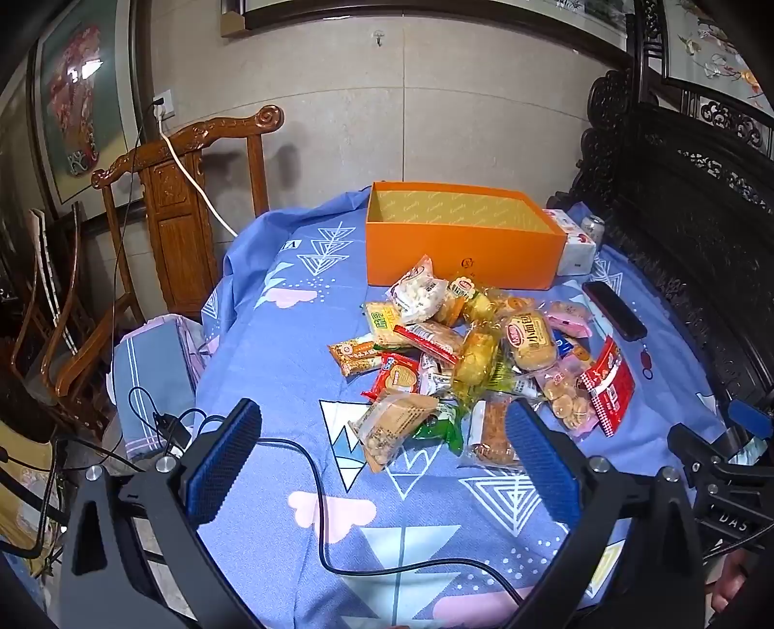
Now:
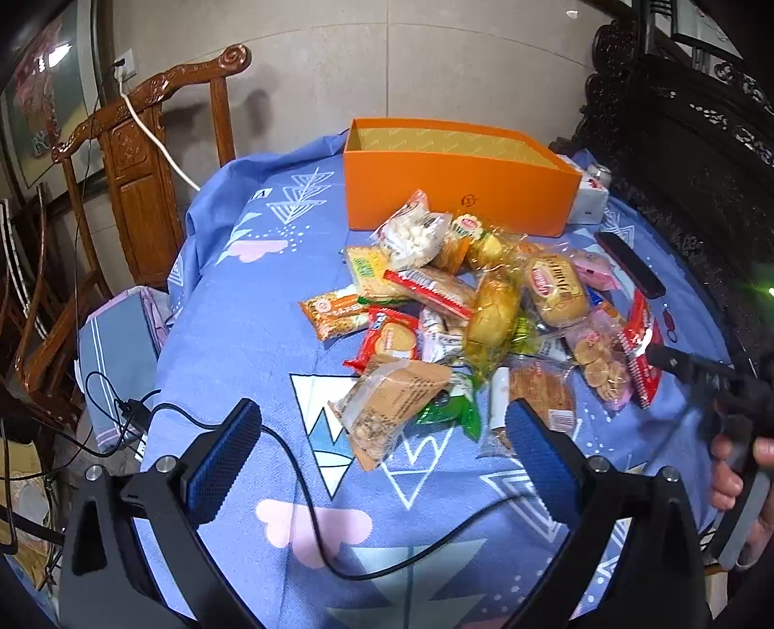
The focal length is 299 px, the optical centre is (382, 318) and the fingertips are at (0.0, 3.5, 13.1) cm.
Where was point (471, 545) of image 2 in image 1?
[449, 529]
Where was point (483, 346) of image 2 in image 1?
[464, 385]
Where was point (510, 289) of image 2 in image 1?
[490, 341]
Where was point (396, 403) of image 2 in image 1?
[397, 422]
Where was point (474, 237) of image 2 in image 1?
[468, 296]
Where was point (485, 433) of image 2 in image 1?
[465, 449]
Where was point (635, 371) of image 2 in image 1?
[598, 405]
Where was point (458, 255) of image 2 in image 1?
[455, 311]
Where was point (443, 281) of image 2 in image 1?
[440, 334]
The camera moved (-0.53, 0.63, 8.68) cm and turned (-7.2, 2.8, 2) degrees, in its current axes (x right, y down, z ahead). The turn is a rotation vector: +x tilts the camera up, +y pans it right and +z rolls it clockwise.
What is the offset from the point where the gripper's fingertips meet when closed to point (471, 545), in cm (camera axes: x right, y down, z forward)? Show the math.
Same point in image 1: (449, 529)
Lens distortion: large, but it has little effect on this depth
Without the rotation = (449, 529) rotated by (7.2, -2.8, -2) degrees = (436, 473)
Disparity in y = 473 − 545 = -72 px
Pixels from centre = 473 − 318 = 155 px
Depth = (focal length × move down − pixels from centre × move ahead) ÷ disparity = (299 × 0.63 − 155 × 8.68) ÷ (-72) = (188.37 − 1345.4) ÷ (-72) = -1157.03 ÷ (-72) = 16.1 cm
Right of the camera ≈ 6.4 cm
Down from the camera ≈ 16.2 cm
From the fingertips = (right, down, depth) − fingertips = (6.4, 16.2, 16.1) − (0.0, 3.5, 13.1) = (6.4, 12.7, 3.0) cm
Is that point where the fingertips would close? no
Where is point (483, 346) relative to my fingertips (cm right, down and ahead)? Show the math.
Same point in image 1: (464, 385)
Lens distortion: small
Without the rotation = (464, 385) rotated by (7.2, -2.8, -2) degrees = (449, 343)
Disparity in x = 449 − 483 = -34 px
Pixels from centre = 449 − 382 = 67 px
Depth = (focal length × move right − pixels from centre × move ahead) ÷ disparity = (299 × (-0.53) − 67 × 8.68) ÷ (-34) = (-158.47 − 581.56) ÷ (-34) = -740.03 ÷ (-34) = 21.8 cm
Right of the camera ≈ 7.6 cm
Down from the camera ≈ 2.1 cm
From the fingertips = (right, down, depth) − fingertips = (7.6, 2.1, 21.8) − (0.0, 3.5, 13.1) = (7.6, -1.4, 8.7) cm
Is that point where the fingertips would close? no
